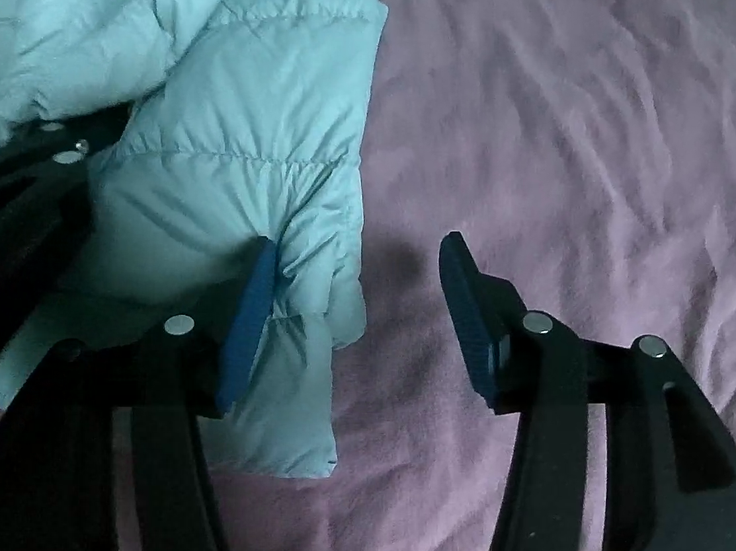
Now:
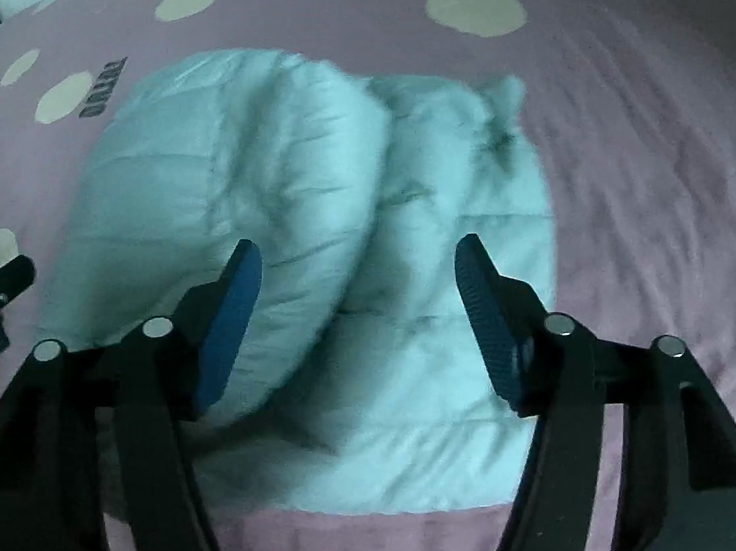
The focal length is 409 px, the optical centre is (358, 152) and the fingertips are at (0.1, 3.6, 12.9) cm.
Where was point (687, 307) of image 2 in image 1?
[645, 177]
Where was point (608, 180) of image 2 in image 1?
[511, 17]
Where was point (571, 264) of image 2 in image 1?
[445, 110]
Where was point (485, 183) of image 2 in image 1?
out of view
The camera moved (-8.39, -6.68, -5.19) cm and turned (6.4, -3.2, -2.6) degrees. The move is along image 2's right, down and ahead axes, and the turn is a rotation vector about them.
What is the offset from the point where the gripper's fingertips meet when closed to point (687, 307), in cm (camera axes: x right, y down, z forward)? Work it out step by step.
Match in image 1: (645, 177)
Lens distortion: too large to triangulate
Estimated depth ≈ 18.1 cm
Right of the camera ≈ 20.9 cm
Down from the camera ≈ 9.9 cm
Offset = (right, down, depth) - fingertips = (20.9, 9.9, 18.1) - (0.1, 3.6, 12.9) = (20.8, 6.3, 5.2) cm
Is that point where the fingertips would close? no
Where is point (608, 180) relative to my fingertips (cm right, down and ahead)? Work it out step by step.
Match in image 1: (511, 17)
Lens distortion: too large to triangulate
Estimated depth ≈ 25.3 cm
Right of the camera ≈ 17.9 cm
Down from the camera ≈ 2.0 cm
Offset = (right, down, depth) - fingertips = (17.9, 2.0, 25.3) - (0.1, 3.6, 12.9) = (17.8, -1.6, 12.4) cm
Is that point where the fingertips would close? no
